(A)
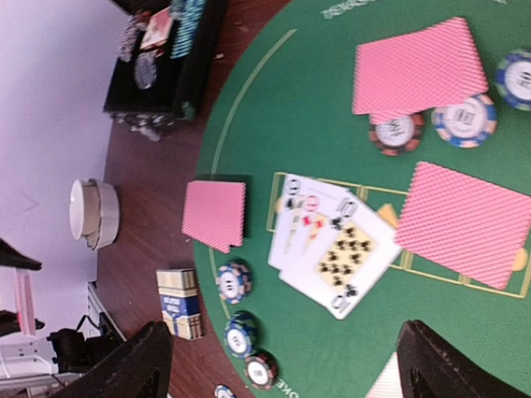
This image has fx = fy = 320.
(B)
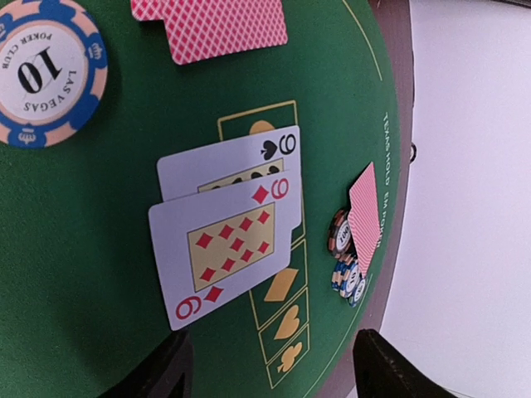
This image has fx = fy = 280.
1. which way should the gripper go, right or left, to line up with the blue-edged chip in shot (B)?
Left.
